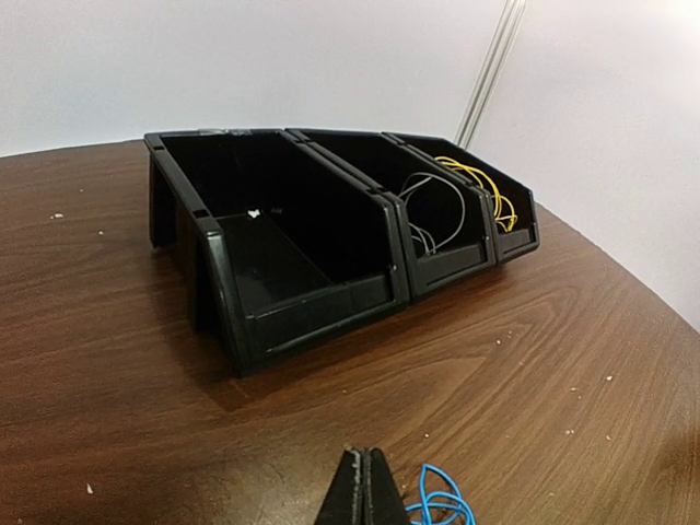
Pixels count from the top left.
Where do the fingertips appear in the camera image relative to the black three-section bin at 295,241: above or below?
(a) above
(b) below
b
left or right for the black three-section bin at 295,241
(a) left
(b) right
a
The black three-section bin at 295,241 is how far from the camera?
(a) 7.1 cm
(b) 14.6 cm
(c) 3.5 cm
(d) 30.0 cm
d
